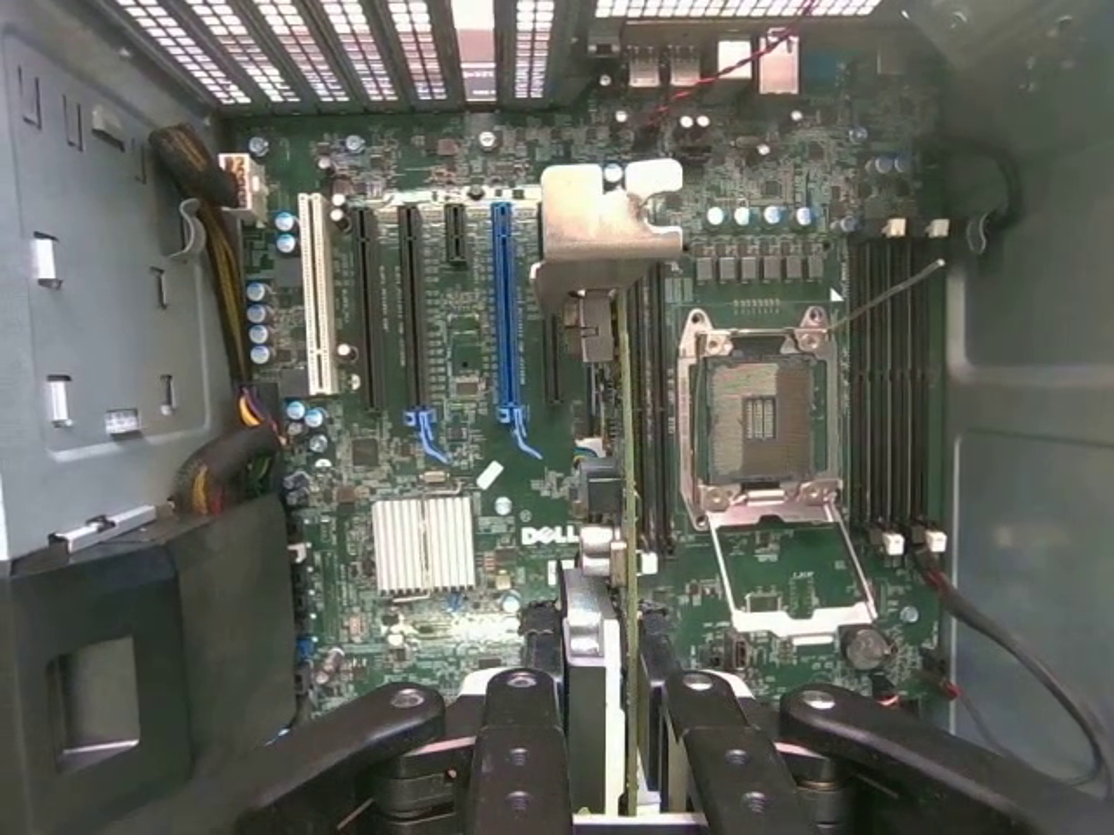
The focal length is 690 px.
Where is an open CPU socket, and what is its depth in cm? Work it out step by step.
Position in the image: (761, 418)
Edge pixels: (745, 328), (792, 640)
Apparent size = √((792 − 745)² + (640 − 328)²) = 316 px
Real size ≈ 13.7 cm
Distance from the camera = focal length × real size ÷ apparent size = 690 × 13.7 ÷ 316 = 29.9 cm
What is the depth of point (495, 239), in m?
0.302
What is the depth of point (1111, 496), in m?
0.239
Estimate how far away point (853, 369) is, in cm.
31.9
